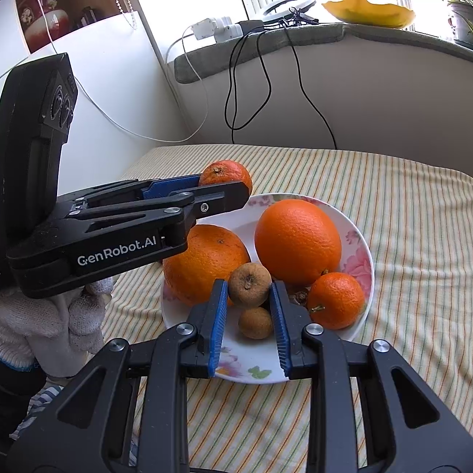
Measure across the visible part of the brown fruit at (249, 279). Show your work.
Actual size ≈ 2.5 cm
Opposite edges: (249, 262), (249, 307)
Size in the image = 307 - 262 = 45 px
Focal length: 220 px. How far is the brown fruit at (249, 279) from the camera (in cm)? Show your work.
Distance from the camera = focal length * actual size / size in the image = 220 * 2.5 / 45 = 12.2 cm
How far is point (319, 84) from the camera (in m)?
0.34
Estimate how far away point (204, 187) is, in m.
0.13
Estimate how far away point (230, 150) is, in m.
0.38
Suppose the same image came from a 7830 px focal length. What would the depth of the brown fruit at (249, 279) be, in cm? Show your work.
Distance from the camera = focal length * actual size / size in the image = 7830 * 2.5 / 45 = 435.0 cm
